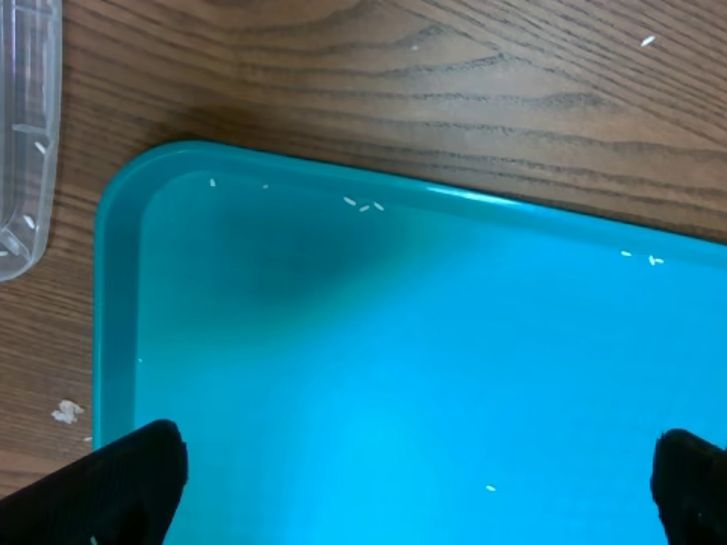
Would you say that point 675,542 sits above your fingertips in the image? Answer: No.
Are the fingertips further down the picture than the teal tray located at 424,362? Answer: Yes.
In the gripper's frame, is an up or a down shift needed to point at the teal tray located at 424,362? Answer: Down.
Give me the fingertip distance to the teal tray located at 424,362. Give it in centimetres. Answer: About 17.9 cm.
